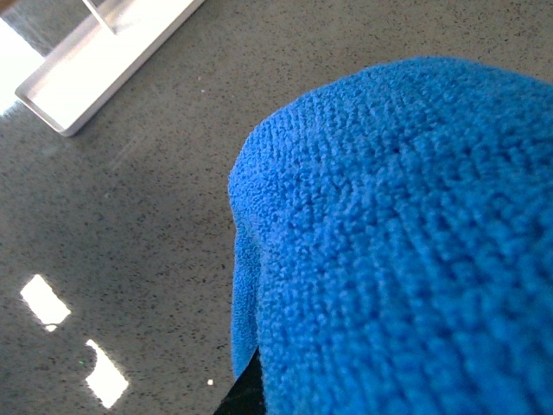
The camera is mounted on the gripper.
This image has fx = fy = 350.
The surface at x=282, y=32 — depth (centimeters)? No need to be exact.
About 34 centimeters.
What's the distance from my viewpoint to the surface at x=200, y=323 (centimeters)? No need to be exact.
About 25 centimeters.
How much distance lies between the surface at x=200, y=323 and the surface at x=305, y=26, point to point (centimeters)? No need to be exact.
About 29 centimeters.
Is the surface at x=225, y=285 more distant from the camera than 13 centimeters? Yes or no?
Yes.
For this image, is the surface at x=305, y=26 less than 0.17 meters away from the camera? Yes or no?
No.
